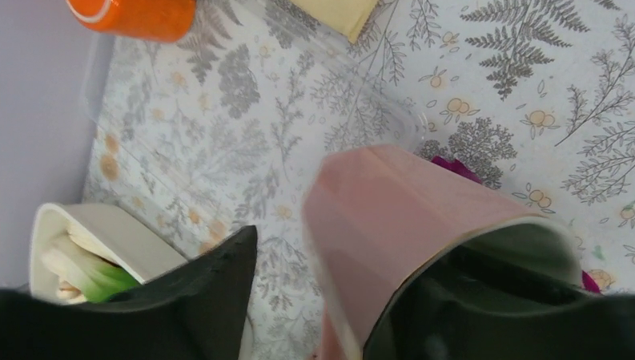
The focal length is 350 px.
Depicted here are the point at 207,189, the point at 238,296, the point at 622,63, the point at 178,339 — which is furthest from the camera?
the point at 207,189

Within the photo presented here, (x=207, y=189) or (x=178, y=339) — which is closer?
(x=178, y=339)

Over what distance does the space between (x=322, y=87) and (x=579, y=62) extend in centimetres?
19.8

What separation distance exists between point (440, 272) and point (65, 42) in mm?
469

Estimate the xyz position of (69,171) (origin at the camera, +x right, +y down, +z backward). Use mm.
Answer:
(-361, -12, -502)

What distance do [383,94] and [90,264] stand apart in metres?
0.45

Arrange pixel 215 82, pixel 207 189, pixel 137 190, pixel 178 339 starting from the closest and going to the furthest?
1. pixel 178 339
2. pixel 215 82
3. pixel 207 189
4. pixel 137 190

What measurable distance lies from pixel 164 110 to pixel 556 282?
42.4cm

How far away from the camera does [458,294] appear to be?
7.4 cm

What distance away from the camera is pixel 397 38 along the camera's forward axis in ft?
0.93

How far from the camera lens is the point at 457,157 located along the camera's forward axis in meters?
0.29

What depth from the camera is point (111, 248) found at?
0.41 metres

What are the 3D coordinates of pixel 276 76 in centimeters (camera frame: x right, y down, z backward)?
(-4.0, -10.2, -34.2)

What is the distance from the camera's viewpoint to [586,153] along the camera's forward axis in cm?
24.6

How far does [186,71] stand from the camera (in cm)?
39.0

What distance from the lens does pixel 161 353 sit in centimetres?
6.1

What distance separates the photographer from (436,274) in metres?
0.09

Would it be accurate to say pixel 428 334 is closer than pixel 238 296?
Yes

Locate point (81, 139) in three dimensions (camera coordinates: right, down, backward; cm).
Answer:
(-33.1, -5.7, -48.4)

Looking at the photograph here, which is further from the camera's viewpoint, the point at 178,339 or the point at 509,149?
the point at 509,149

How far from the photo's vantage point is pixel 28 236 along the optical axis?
1.677 ft

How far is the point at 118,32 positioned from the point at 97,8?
0.081 ft

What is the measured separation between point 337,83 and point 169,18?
18.4 centimetres
